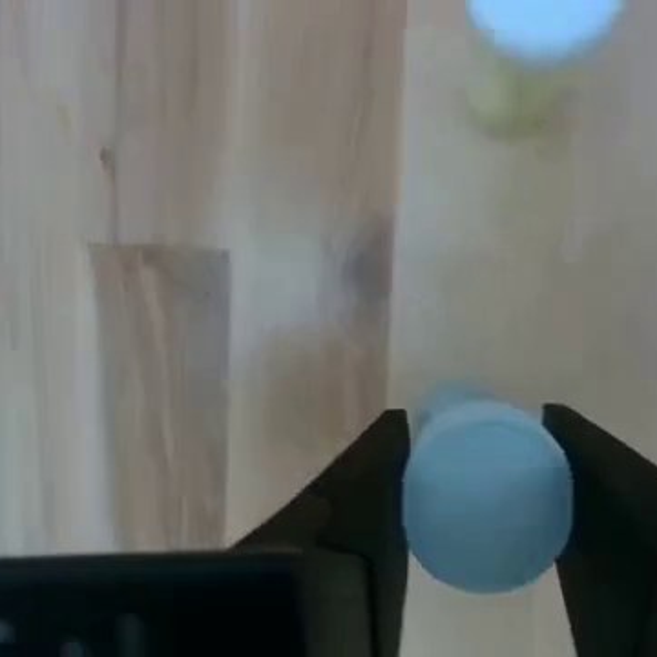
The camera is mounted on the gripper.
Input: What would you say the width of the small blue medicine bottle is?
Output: 2.4 centimeters
